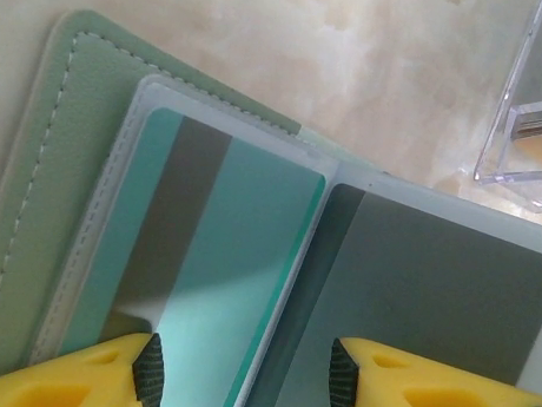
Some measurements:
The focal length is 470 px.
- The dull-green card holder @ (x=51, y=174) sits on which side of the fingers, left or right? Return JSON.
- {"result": "left"}
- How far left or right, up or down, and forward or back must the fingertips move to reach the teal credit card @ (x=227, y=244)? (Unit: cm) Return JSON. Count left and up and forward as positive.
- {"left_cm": 0, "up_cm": 2, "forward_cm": 1}
